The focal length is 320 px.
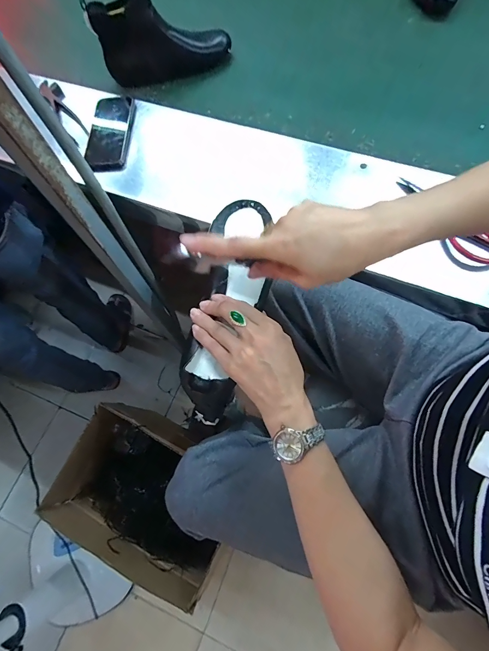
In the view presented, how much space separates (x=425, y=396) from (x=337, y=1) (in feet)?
2.924

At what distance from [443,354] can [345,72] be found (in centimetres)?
63.7

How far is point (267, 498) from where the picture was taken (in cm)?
44.3

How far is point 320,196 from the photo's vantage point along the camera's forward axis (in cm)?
58.4

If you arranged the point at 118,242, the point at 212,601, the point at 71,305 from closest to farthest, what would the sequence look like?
the point at 118,242, the point at 71,305, the point at 212,601

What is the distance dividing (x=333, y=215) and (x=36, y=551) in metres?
1.432

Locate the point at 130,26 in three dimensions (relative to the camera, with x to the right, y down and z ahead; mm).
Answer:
(-221, -583, 626)

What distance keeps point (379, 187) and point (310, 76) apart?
32.3cm

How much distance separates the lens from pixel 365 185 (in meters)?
0.573

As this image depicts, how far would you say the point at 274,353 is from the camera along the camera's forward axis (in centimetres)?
30.6

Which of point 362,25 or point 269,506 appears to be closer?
point 269,506

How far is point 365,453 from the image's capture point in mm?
448

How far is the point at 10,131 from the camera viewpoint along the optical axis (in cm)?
29.5

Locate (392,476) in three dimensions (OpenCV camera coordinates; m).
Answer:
(0.195, 0.199, 0.424)

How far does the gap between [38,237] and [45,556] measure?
109.7 centimetres

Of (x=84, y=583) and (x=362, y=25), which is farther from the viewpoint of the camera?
(x=84, y=583)

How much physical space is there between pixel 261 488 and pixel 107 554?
0.556 m

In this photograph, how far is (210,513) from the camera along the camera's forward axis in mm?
436

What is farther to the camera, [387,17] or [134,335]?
[134,335]

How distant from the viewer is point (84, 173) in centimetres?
39.7

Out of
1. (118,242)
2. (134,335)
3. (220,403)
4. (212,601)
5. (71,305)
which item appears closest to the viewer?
(220,403)

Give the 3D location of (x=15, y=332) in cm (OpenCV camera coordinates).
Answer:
(-58.8, 1.9, 82.5)

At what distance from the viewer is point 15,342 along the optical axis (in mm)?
822
